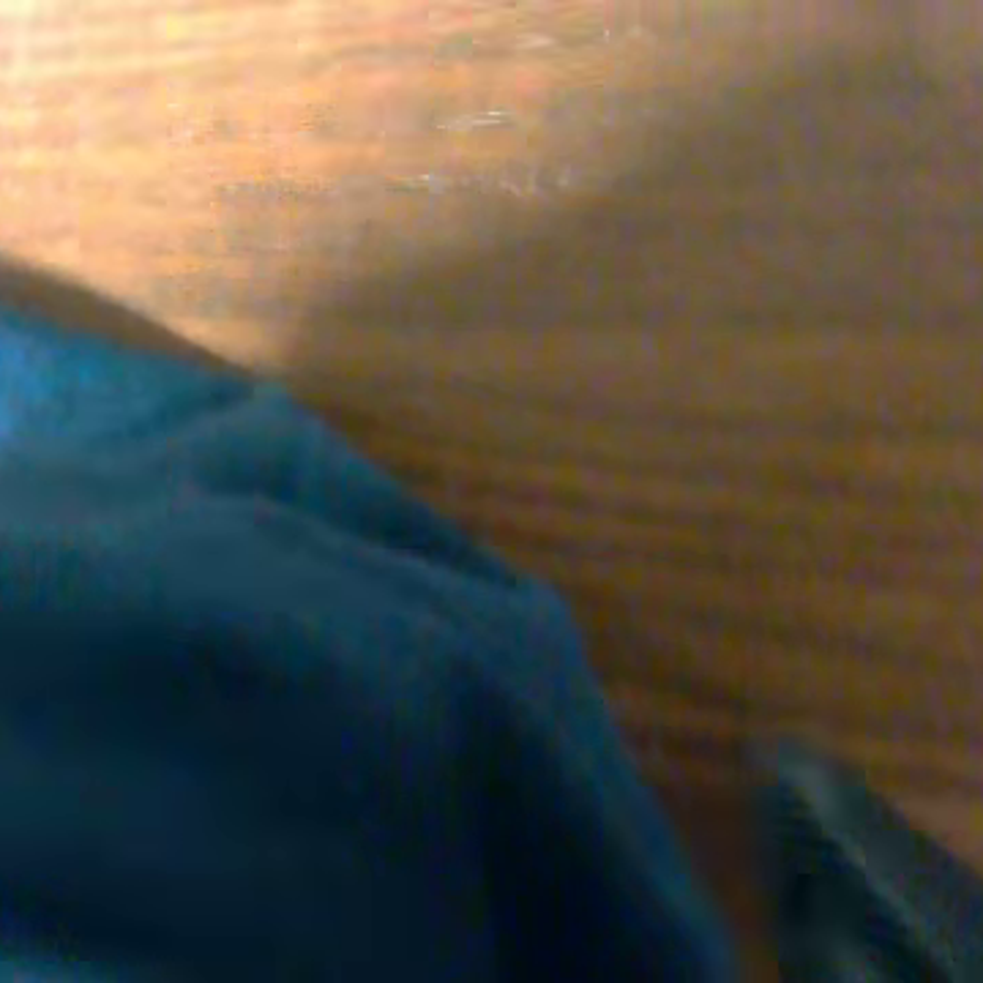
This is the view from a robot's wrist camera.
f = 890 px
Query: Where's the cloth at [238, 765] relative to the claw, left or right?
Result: left
